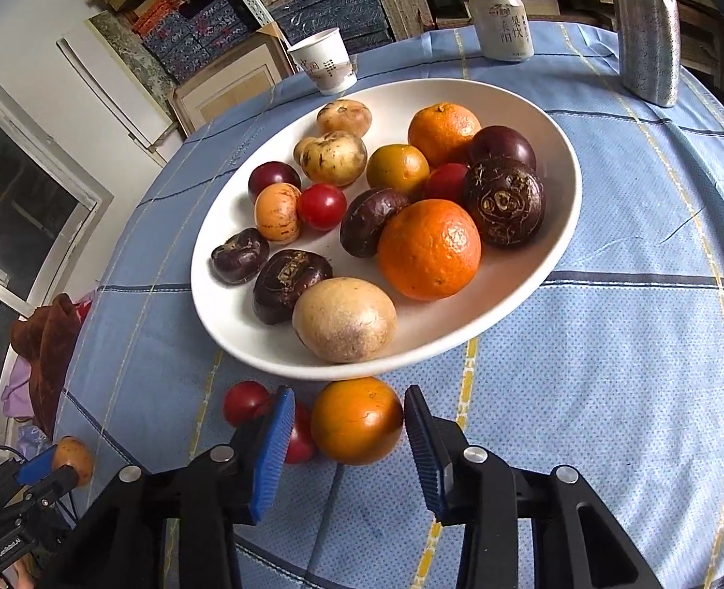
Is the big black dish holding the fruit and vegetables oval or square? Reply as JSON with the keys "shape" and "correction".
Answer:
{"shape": "oval", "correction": "The dish is white, not black."}
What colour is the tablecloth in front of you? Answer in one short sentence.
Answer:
The tablecloth is blue.
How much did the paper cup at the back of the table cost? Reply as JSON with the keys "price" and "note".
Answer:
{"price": null, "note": "I can't tell what the cup cost from a photo."}
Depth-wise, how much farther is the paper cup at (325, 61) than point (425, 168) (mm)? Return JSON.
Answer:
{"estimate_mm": 150}
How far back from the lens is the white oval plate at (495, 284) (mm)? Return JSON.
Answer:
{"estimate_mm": 125}
